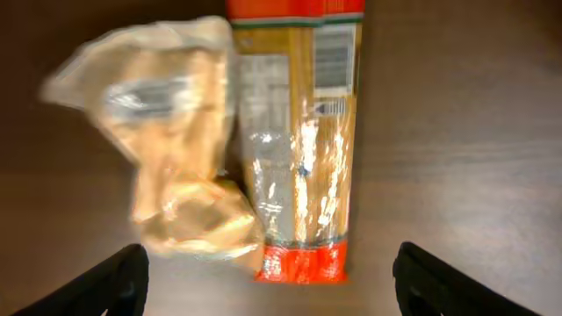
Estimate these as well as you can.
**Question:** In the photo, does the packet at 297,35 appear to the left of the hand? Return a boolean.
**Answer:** false

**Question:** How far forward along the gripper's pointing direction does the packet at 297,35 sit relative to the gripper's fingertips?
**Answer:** 14.3 cm

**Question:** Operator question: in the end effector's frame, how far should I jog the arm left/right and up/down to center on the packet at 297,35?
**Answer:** right by 1.1 cm; up by 6.2 cm

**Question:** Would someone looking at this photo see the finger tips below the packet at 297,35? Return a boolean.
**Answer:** true

